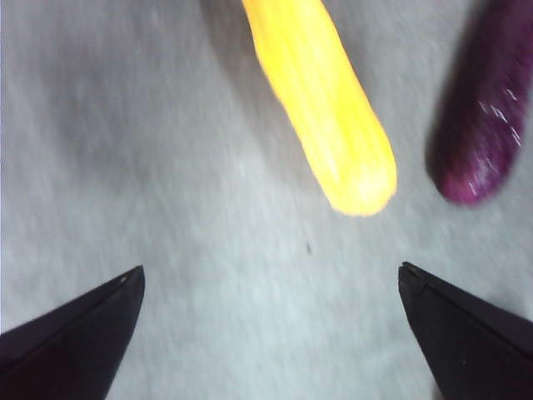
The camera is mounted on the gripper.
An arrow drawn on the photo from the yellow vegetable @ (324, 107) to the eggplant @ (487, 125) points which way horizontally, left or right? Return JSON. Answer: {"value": "right"}
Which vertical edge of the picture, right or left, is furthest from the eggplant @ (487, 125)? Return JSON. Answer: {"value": "left"}
